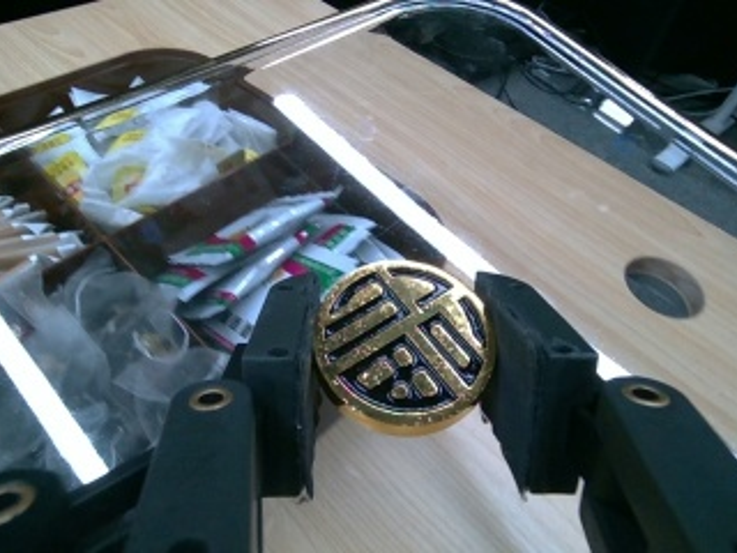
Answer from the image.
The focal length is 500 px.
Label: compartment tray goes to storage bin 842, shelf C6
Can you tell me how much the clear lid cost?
I can't tell the lid's price from what I see.

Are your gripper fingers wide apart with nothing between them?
No, a round knob is between them.

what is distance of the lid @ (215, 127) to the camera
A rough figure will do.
30 cm

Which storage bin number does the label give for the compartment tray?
Bin 842

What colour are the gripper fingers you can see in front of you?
The gripper fingers are black.

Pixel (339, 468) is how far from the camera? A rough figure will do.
23 cm

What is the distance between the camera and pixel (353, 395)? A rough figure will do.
9 cm

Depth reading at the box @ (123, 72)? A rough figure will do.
32 cm

